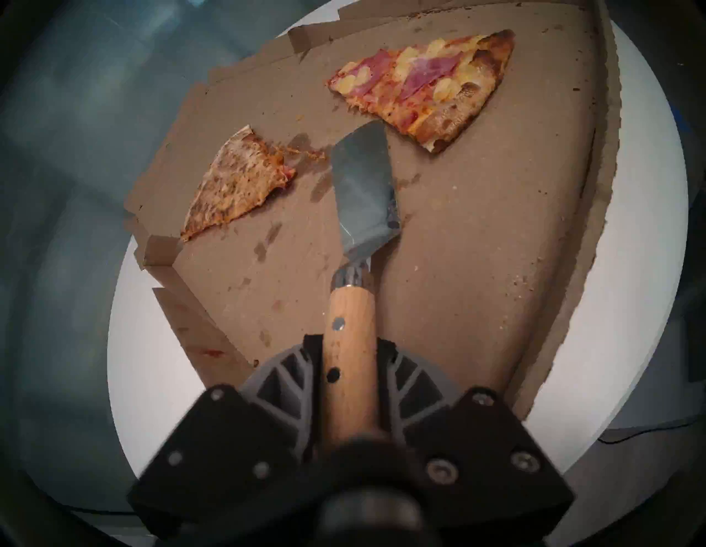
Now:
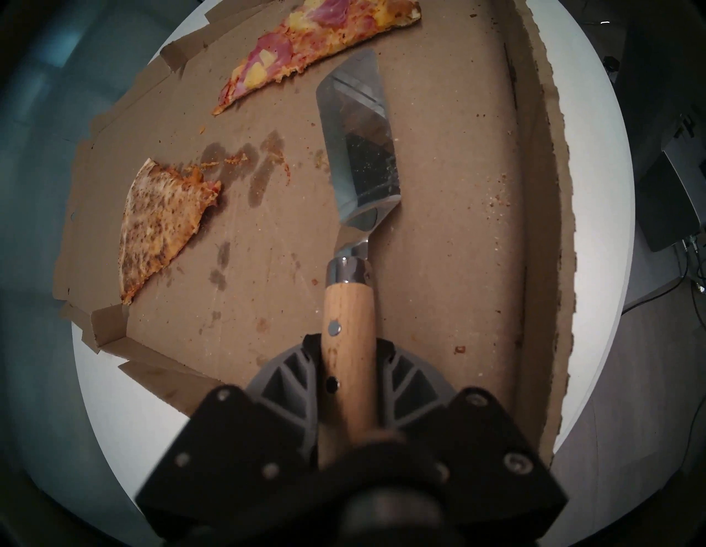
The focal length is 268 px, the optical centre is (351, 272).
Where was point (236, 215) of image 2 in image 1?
[296, 203]
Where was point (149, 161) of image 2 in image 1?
[247, 128]
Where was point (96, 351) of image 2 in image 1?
[141, 268]
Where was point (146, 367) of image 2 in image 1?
[175, 299]
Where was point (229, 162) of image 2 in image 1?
[308, 155]
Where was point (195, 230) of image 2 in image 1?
[260, 202]
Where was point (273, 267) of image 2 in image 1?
[306, 260]
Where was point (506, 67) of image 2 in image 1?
[587, 152]
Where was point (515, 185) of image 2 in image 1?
[546, 274]
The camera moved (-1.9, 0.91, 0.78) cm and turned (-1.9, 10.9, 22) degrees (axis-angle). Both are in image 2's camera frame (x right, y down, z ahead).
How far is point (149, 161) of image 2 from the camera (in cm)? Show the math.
In image 1: (247, 128)
Lens distortion: too large to triangulate
Estimated depth ~ 30.0 cm
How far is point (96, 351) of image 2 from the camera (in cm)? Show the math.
In image 1: (141, 268)
Lens distortion: too large to triangulate
Estimated depth ~ 30.0 cm
